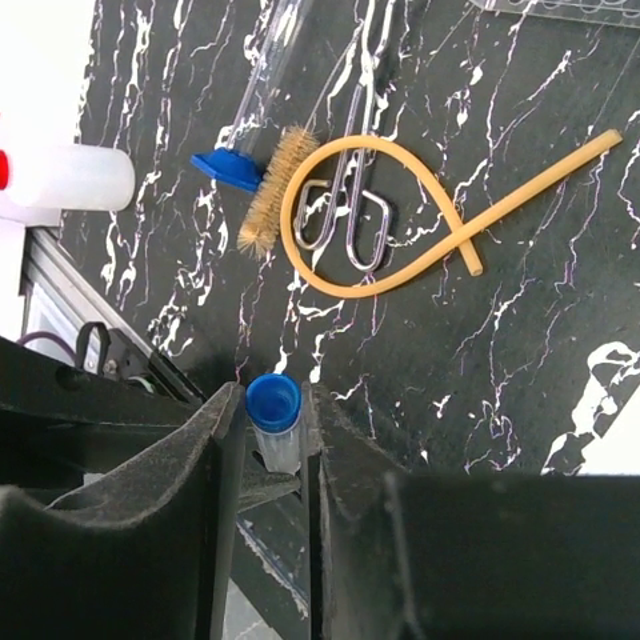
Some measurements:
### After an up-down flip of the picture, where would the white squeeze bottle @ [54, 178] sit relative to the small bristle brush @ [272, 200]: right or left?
Left.

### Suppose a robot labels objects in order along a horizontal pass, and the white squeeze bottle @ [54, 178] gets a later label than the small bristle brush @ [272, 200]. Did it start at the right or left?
Right.

